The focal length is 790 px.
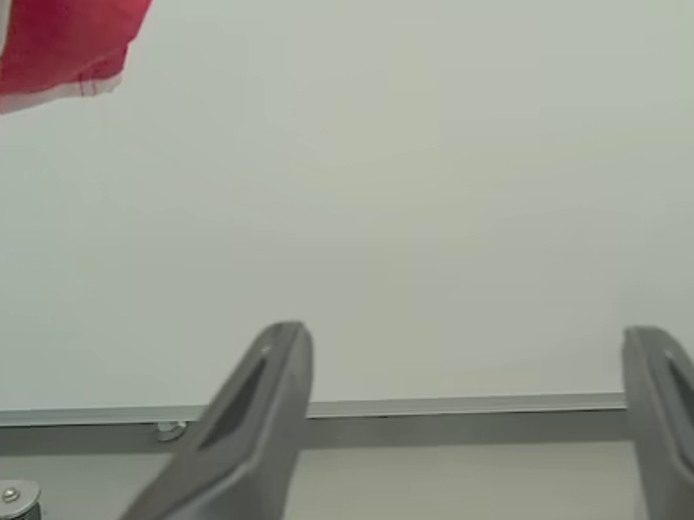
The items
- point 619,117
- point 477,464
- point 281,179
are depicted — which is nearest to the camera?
point 619,117

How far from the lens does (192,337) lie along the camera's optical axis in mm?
787

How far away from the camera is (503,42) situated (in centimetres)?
61.6

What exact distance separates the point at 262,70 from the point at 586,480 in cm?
49.3

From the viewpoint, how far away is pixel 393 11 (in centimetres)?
61.9

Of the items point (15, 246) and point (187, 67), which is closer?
point (187, 67)

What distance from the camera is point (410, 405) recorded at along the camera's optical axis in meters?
0.790

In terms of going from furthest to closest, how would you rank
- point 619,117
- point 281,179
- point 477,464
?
point 477,464 → point 281,179 → point 619,117

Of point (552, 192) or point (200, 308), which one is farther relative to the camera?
point (200, 308)

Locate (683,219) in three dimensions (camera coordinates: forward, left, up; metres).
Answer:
(0.656, -0.296, 0.036)

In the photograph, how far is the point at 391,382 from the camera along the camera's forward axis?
778 mm

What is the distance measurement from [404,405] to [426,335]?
88 millimetres

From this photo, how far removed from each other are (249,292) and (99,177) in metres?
0.167

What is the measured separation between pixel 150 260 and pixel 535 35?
15.83 inches

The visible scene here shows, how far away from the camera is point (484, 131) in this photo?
650 mm

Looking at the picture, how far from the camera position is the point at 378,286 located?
0.732 meters

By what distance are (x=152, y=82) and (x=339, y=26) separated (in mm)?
165

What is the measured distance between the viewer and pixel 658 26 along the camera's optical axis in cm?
59.2

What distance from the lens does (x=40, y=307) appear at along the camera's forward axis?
79.4 cm

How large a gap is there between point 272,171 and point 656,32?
0.339m

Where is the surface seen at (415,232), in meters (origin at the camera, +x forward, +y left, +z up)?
(0.701, -0.063, 0.025)

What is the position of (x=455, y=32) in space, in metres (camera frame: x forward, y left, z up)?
(0.618, -0.087, 0.180)
